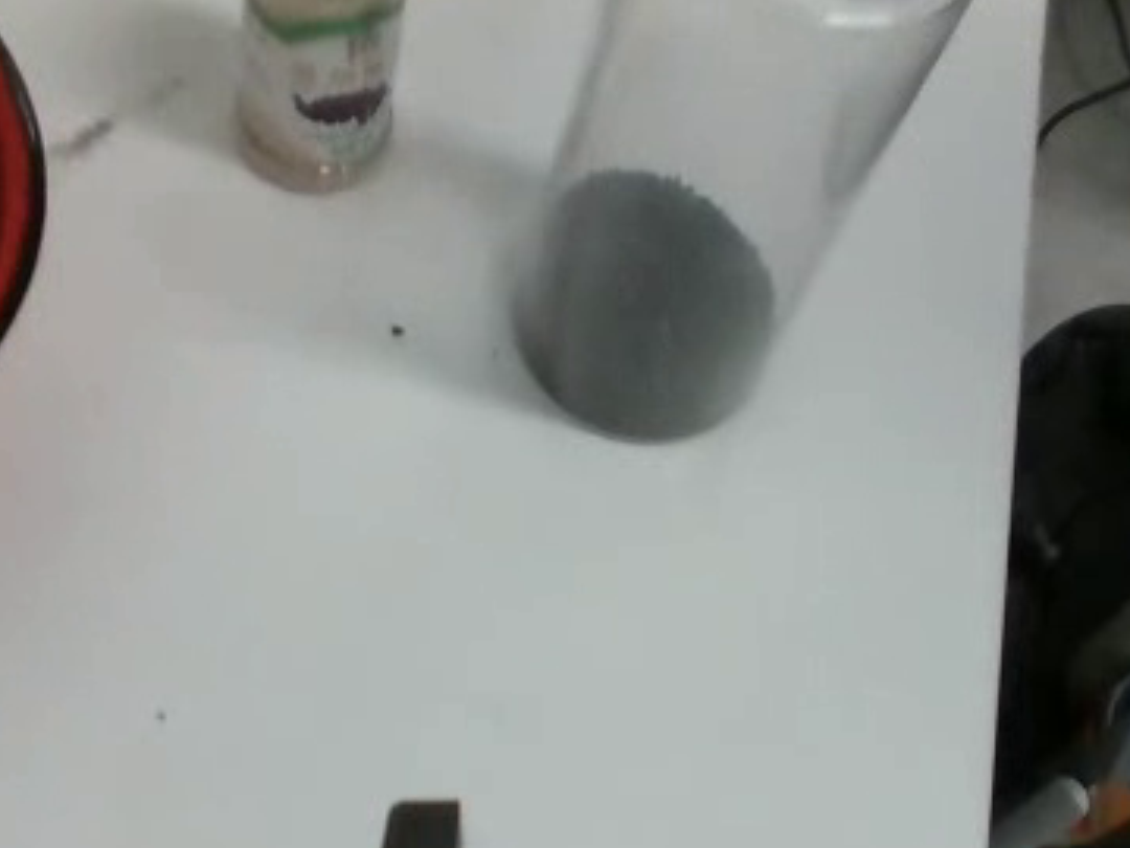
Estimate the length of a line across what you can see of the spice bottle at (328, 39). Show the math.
Real span ≈ 3.6 cm
Opposite edges: (241, 38), (401, 41)
Span in pixels = √((401 − 241)² + (41 − 38)²) = 160 px
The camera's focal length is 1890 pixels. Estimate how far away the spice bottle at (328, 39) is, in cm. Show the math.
Depth = focal length × real span ÷ span in pixels = 1890 × 3.6 ÷ 160 = 42.5 cm
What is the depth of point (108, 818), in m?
0.41
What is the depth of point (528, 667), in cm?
43.8
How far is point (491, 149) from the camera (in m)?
0.48
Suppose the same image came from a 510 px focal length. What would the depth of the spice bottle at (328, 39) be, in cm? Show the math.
Depth = focal length × real span ÷ span in pixels = 510 × 3.6 ÷ 160 = 11.5 cm
